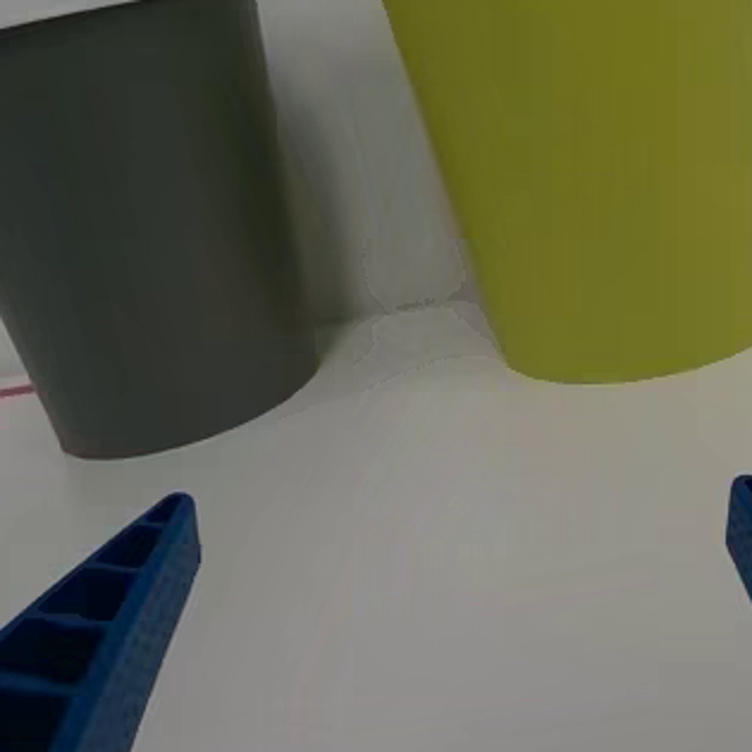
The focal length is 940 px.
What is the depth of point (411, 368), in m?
0.542
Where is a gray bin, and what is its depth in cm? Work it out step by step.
Pixel: (120, 218)
Edges: (70, 16), (157, 451)
Size in pixels = √((157 − 70)² + (451 − 16)²) = 444 px
True size ≈ 22.9 cm
Distance = focal length × true size / size in pixels = 940 × 22.9 / 444 = 48.5 cm
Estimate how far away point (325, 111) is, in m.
0.629
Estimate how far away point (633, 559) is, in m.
0.316
